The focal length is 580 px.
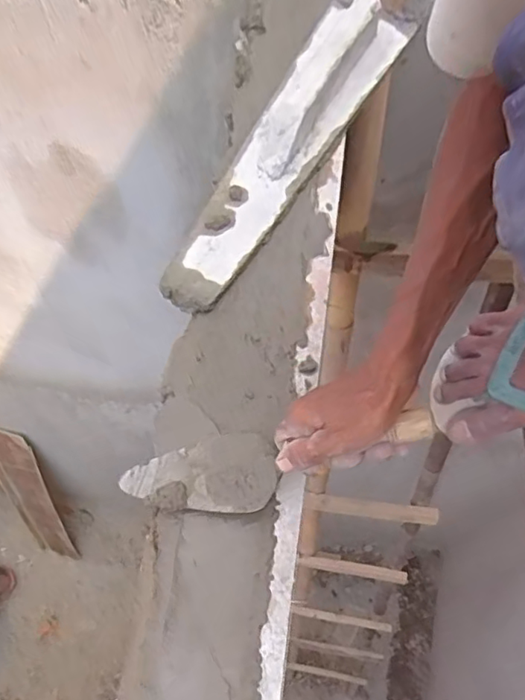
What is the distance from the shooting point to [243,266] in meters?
0.661

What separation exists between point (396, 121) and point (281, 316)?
0.588 metres

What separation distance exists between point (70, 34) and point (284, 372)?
769 millimetres

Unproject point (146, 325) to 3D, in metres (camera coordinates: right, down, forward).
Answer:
(-0.346, -0.038, 1.762)

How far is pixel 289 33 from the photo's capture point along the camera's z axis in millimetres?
833

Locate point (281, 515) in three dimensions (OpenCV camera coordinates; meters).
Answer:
(0.018, 0.165, 0.528)

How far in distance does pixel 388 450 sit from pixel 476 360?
128mm

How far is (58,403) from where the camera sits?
2.361 meters

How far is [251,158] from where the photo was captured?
0.720m

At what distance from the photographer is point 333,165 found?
2.412 feet

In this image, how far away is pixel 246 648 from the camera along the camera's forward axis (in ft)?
1.532

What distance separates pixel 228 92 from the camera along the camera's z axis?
3.619ft

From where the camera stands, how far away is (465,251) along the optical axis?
1.435 ft

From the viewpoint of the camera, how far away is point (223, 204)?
692 mm

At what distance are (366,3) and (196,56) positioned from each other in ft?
1.148

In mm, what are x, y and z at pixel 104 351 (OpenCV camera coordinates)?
(-528, 40, 1962)
